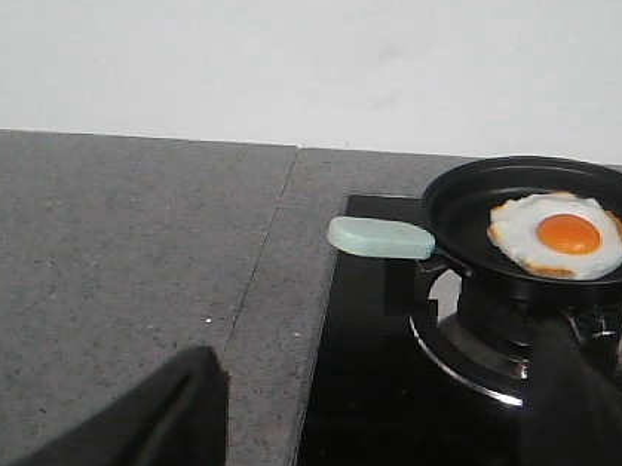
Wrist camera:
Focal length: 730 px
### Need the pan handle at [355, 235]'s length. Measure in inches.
2.4

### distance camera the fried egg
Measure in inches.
18.2

